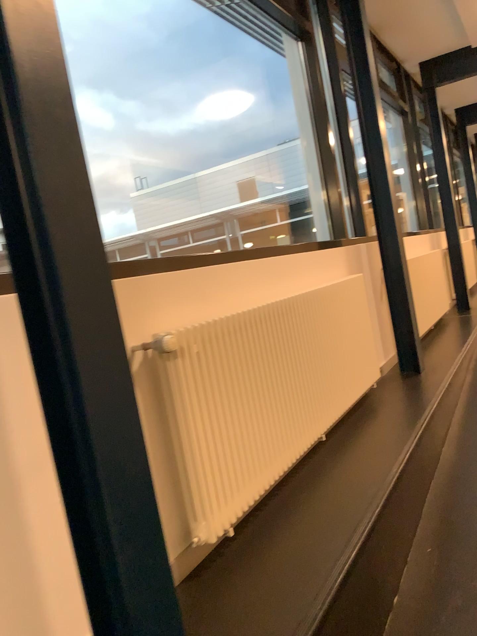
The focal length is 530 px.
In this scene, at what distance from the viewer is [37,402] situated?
4.41ft

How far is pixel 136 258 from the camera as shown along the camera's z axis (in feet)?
6.26

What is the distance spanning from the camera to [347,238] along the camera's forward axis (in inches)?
156

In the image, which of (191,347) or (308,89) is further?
(308,89)

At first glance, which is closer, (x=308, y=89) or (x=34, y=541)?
(x=34, y=541)

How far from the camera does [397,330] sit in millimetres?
4062

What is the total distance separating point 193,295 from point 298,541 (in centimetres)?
99

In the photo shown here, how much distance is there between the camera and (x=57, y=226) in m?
1.24

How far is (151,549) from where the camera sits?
128 cm

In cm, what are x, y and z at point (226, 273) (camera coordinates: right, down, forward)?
(-5, -17, 234)

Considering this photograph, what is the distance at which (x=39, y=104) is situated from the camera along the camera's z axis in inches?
46.3

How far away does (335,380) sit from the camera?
3020 mm

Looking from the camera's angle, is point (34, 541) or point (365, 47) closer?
point (34, 541)

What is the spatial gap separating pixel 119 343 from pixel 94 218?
0.99ft

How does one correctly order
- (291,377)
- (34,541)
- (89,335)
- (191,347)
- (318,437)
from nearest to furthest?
(89,335)
(34,541)
(191,347)
(291,377)
(318,437)

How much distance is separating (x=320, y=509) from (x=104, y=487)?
1.14 meters

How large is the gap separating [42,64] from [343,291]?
2455mm

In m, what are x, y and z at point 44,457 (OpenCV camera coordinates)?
(-0.50, 0.38, 1.38)

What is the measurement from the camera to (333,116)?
156 inches

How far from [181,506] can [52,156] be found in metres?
1.22

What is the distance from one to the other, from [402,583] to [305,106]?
10.7 ft

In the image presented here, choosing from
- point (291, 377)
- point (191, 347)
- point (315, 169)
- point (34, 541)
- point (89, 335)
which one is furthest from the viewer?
point (315, 169)

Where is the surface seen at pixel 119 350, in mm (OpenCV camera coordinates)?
(-284, 95, 1269)
